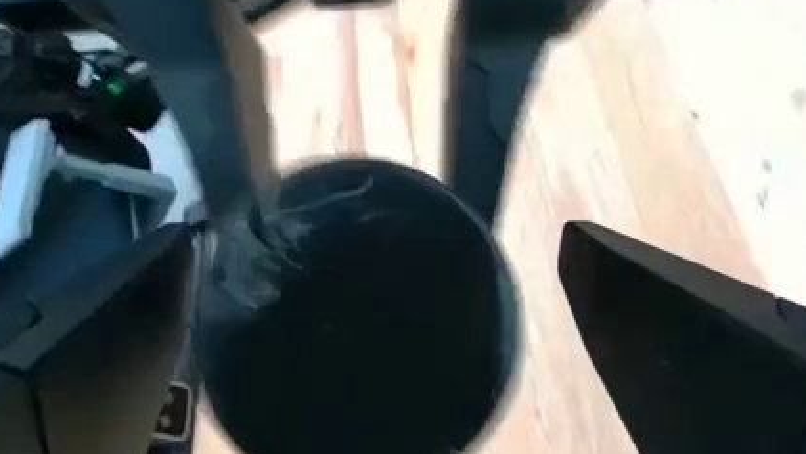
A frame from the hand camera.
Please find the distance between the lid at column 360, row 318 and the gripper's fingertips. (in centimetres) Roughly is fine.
3 centimetres
